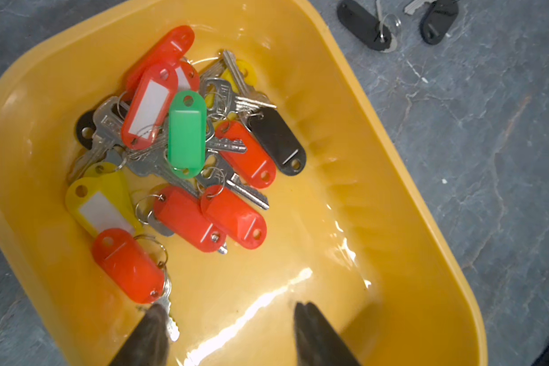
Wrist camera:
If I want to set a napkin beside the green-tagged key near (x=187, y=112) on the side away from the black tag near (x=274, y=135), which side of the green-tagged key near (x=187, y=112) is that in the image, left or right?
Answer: left
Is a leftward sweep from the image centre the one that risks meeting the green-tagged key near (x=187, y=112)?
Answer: yes
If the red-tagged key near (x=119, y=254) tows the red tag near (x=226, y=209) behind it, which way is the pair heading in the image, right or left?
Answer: left
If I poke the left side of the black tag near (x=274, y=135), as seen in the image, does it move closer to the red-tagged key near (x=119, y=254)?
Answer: no
